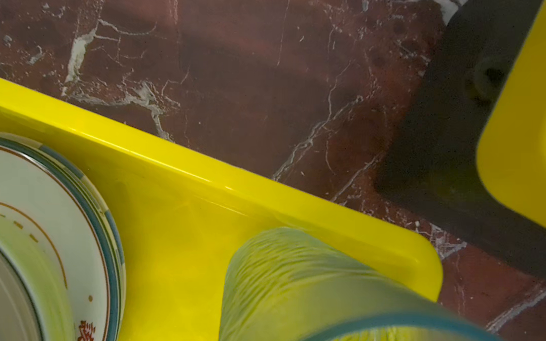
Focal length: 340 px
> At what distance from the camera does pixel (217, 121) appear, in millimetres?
262mm or so.
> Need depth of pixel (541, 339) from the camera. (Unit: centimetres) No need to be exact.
Its depth is about 28cm.
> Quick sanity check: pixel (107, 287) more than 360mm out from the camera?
No.
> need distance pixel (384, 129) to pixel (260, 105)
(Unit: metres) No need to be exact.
Estimated: 0.10m.
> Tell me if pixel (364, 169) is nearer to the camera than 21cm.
No.
